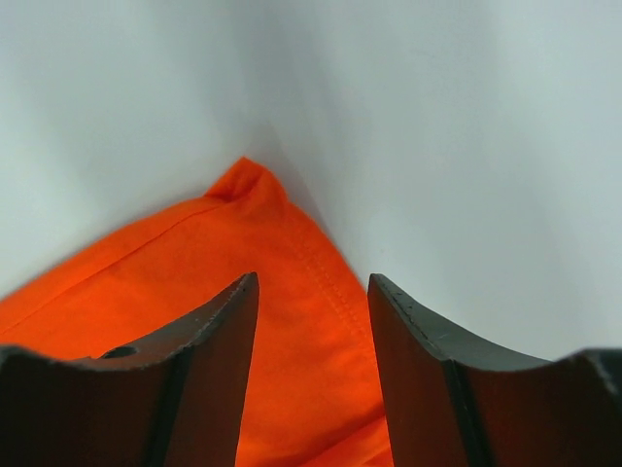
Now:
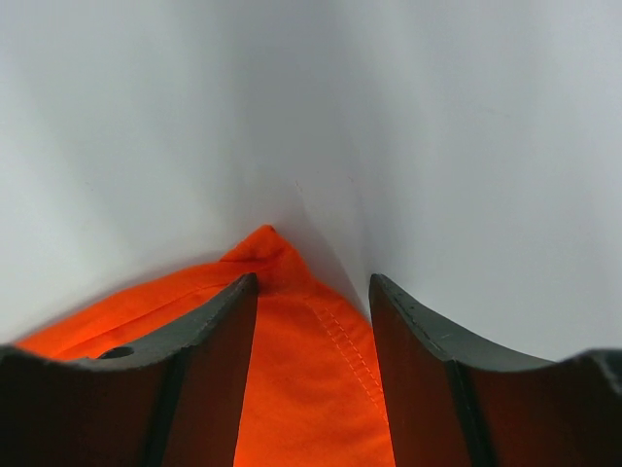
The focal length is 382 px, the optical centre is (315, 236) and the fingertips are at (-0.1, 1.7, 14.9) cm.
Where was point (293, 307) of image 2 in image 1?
[269, 233]
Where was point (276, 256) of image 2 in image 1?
[256, 186]
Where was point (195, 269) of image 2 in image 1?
[183, 205]
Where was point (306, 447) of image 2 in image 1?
[285, 369]
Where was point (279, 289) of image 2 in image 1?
[257, 217]
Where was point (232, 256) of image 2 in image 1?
[216, 190]
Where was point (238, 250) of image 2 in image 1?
[221, 184]
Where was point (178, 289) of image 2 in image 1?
[169, 222]
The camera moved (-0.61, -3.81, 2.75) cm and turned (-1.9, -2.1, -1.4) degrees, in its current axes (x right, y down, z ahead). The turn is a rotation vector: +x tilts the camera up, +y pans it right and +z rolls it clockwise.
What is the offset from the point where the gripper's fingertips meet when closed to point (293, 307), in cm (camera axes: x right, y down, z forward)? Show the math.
Same point in image 1: (269, 233)
Lens distortion: small
Without the rotation = (269, 233) rotated by (1.9, 2.1, 1.4) degrees = (283, 219)
Shift in y = 219 - 307 = -88 px
Pixels from centre = 219 - 236 = -17 px
Depth = (focal length * move down - pixels from centre * move ahead) / shift = (382 * (-3.81) - (-17) * 2.75) / (-88) = (-1455.42 - (-46.75)) / (-88) = -1408.67 / (-88) = 16.0 cm
Right of the camera = (x - centre x) * depth / focal length = (293 - 315) * 16.0 / 382 = -0.9 cm
Down from the camera = (y - centre y) * depth / focal length = (307 - 236) * 16.0 / 382 = 3.0 cm
Offset = (right, down, depth) - fingertips = (-0.9, 3.0, 16.0) - (-0.1, 1.7, 14.9) = (-0.8, 1.3, 1.1) cm
Between the fingers? maybe
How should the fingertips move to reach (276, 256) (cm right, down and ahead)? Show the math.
Same point in image 1: (256, 186)
Lens distortion: small
Without the rotation = (256, 186) rotated by (1.9, 2.1, 1.4) degrees = (271, 172)
Shift in y = 172 - 256 = -84 px
Pixels from centre = 172 - 236 = -64 px
Depth = (focal length * move down - pixels from centre * move ahead) / shift = (382 * (-3.81) - (-64) * 2.75) / (-84) = (-1455.42 - (-176)) / (-84) = -1279.42 / (-84) = 15.2 cm
Right of the camera = (x - centre x) * depth / focal length = (276 - 315) * 15.2 / 382 = -1.6 cm
Down from the camera = (y - centre y) * depth / focal length = (256 - 236) * 15.2 / 382 = 0.8 cm
Offset = (right, down, depth) - fingertips = (-1.6, 0.8, 15.2) - (-0.1, 1.7, 14.9) = (-1.5, -0.9, 0.3) cm
Between the fingers? maybe
